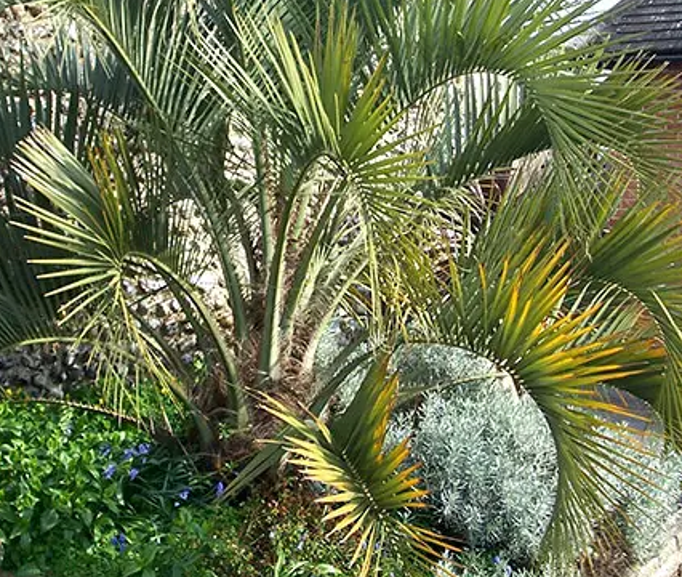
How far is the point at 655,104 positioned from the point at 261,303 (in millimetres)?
1981

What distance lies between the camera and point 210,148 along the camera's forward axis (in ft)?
17.8

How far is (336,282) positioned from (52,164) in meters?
1.58

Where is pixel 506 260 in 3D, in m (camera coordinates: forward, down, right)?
(4.47, -0.10, 0.60)

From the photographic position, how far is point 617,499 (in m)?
5.84

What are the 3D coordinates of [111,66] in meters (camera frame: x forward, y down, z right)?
(5.89, -1.09, -1.13)

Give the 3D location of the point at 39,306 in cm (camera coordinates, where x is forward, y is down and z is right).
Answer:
(522, 8, -131)

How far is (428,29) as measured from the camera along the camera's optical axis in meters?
4.70

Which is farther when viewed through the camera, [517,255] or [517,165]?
[517,165]

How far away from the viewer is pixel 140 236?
4.78 metres

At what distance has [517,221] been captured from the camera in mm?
5228

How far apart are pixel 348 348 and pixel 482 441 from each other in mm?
747

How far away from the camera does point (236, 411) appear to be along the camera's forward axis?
17.4 feet

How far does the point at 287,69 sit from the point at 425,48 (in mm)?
822

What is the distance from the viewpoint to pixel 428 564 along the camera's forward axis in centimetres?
406

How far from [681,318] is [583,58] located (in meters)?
1.22

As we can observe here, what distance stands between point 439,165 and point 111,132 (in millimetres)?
1548

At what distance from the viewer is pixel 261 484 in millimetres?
5077

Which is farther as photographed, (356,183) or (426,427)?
(426,427)

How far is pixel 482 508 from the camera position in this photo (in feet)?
17.3
